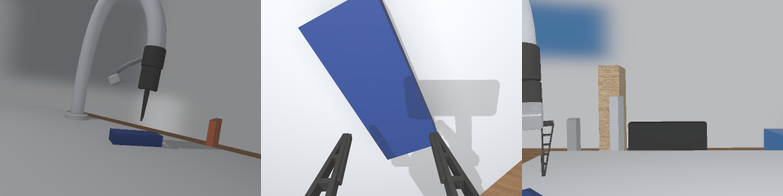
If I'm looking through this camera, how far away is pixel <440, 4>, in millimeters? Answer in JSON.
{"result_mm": 142}
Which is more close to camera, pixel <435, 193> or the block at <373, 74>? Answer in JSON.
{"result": "block at <373, 74>"}
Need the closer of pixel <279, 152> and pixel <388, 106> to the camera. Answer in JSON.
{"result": "pixel <388, 106>"}
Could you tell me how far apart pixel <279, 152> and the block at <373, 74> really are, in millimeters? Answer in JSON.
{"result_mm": 177}
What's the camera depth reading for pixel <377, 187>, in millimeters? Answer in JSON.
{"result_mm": 262}
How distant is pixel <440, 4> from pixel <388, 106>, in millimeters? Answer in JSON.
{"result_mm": 91}
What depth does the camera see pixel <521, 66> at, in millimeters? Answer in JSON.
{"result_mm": 167}
